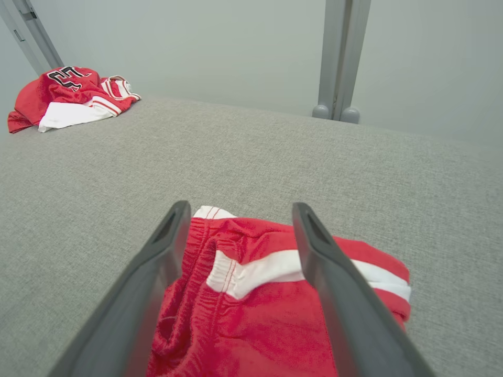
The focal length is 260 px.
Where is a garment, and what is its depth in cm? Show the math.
Position in the image: (72, 97)
Opposite edges: (14, 107), (128, 83)
Apparent size = sqrt((128 - 14)^2 + (107 - 83)^2) = 116 px
Physical size: about 21.9 cm
Depth = focal length * physical size / apparent size = 260 * 21.9 / 116 = 49.1 cm
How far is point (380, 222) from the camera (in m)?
0.216
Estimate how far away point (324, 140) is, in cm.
31.6
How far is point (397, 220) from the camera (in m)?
0.215
